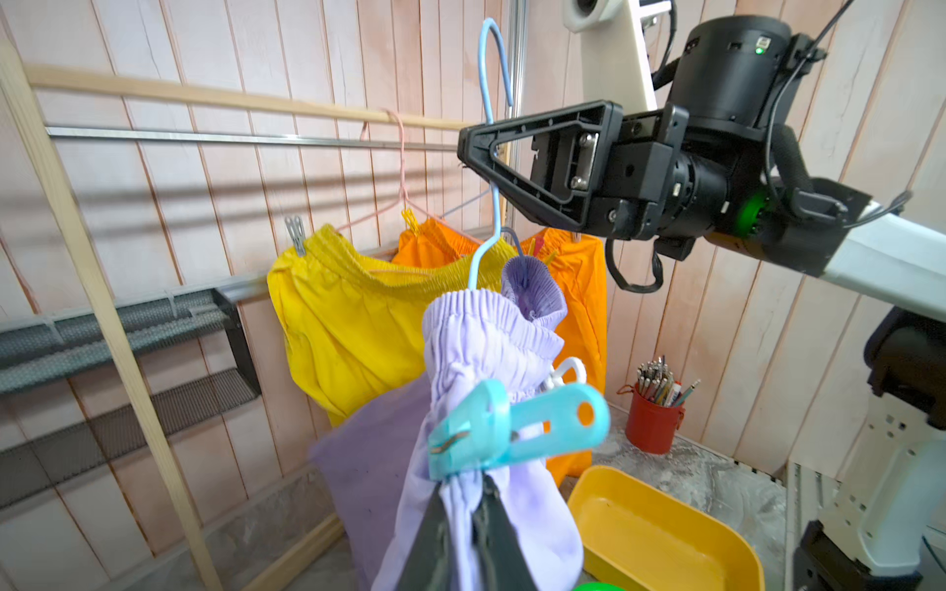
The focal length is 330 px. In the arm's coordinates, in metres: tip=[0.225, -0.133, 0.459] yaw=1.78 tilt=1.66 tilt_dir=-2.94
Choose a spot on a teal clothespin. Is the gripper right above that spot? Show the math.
Teal clothespin: at (474, 442)
Going straight down, the gripper lands at: (465, 489)
Error right in the image ≈ 0.003 m
Error up in the image ≈ -0.004 m
Image right, in the arm's axes = (cos(yaw), sin(yaw)) = (cos(1.78), sin(1.78)) = (-0.208, 0.978)
Image up, in the arm's axes = (-sin(yaw), cos(yaw)) = (-0.978, -0.208)
Move = error right × image right + error up × image up = 0.003 × (-0.208, 0.978) + (-0.004) × (-0.978, -0.208) = (0.003, 0.004) m
Target = tip + move = (0.225, -0.133) + (0.003, 0.004) = (0.228, -0.129) m
Length of the move = √(0.003² + 0.004²) = 0.005 m
Lined up (within 0.02 m)? 0.005 < 0.02, so yes
